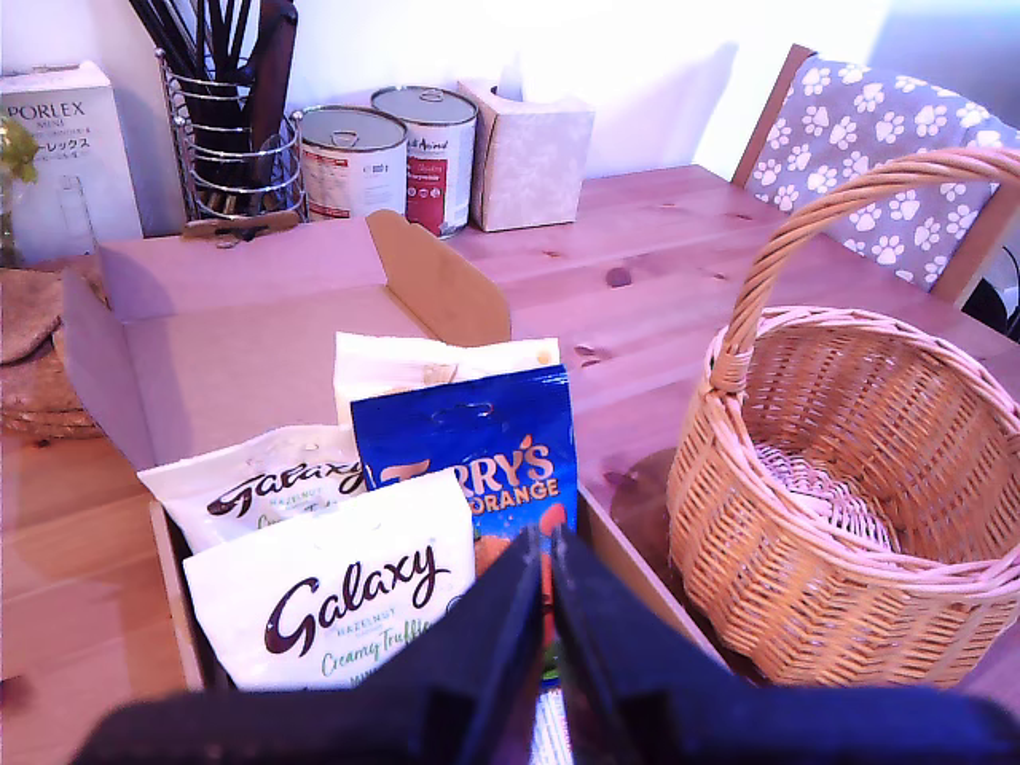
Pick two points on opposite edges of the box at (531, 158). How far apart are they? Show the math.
True span ≈ 12.6 cm
Edge pixels: (526, 102), (538, 225)
Apparent span = √((538 - 526)² + (225 - 102)²) = 124 px
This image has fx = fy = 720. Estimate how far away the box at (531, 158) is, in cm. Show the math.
Distance = focal length · true span / apparent span = 720 · 12.6 / 124 = 73.2 cm
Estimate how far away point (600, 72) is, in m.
0.827
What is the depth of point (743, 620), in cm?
35.8
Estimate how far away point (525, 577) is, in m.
0.108
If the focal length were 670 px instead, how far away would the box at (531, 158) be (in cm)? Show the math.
Distance = focal length · true span / apparent span = 670 · 12.6 / 124 = 68.1 cm
